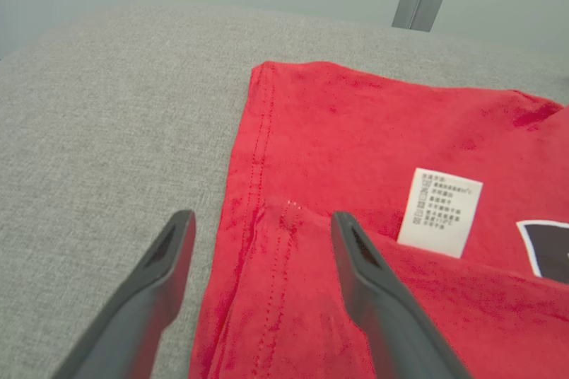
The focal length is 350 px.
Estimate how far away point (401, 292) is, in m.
0.074
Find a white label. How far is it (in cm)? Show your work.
Location: (442, 199)
Edge pixels: (430, 249), (449, 174)
Size in pixels = √((449 − 430)² + (249 − 174)²) = 77 px
Actual size ≈ 3.2 cm
Depth = focal length × actual size ÷ size in pixels = 350 × 3.2 ÷ 77 = 14.5 cm
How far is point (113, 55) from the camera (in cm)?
27.9
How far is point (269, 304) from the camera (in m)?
0.127
